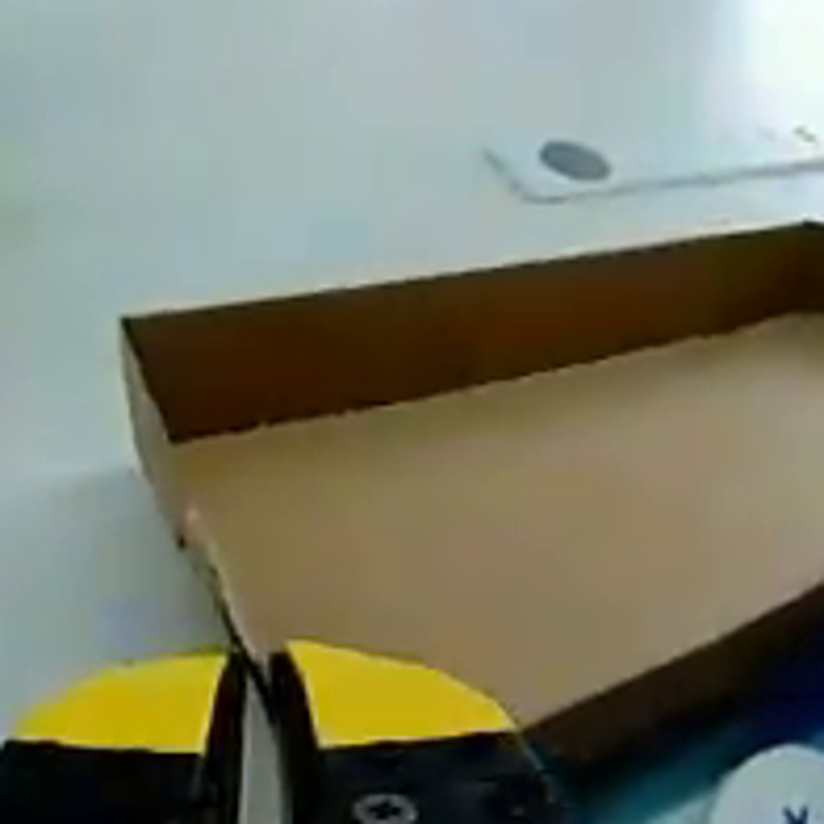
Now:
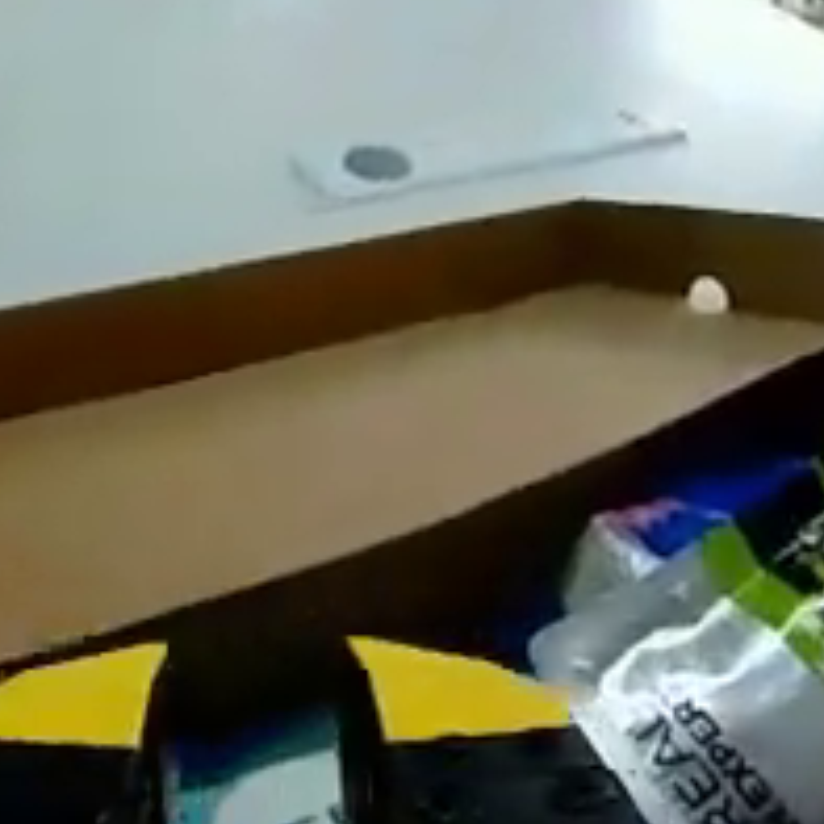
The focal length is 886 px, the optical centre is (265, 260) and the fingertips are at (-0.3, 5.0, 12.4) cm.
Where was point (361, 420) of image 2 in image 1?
[618, 454]
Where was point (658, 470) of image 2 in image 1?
out of view
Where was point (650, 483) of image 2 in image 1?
out of view
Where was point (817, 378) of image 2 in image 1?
out of view
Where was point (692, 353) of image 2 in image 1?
out of view
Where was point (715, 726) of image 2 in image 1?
out of view
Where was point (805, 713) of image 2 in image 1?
out of view
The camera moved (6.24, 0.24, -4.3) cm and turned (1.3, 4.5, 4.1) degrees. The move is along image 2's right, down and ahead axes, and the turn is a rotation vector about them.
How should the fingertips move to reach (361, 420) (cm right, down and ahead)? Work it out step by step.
Same point in image 1: (618, 454)
Lens distortion: too large to triangulate
Depth ≈ 27.0 cm
Right of the camera = (x - centre x) * depth / focal length = (361 - 265) * 27.0 / 886 = 2.9 cm
Down from the camera = (y - centre y) * depth / focal length = (420 - 260) * 27.0 / 886 = 4.9 cm
Offset = (right, down, depth) - fingertips = (2.9, 4.9, 27.0) - (-0.3, 5.0, 12.4) = (3.2, -0.1, 14.6) cm
Between the fingers? no
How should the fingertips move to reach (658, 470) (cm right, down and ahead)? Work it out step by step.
Same point in image 1: out of view, so can't triangulate
Depth ≈ 23.0 cm
Right of the camera ≈ 11.2 cm
Down from the camera ≈ 6.0 cm
Offset = (right, down, depth) - fingertips = (11.2, 6.0, 23.0) - (-0.3, 5.0, 12.4) = (11.5, 1.0, 10.6) cm
Between the fingers? no
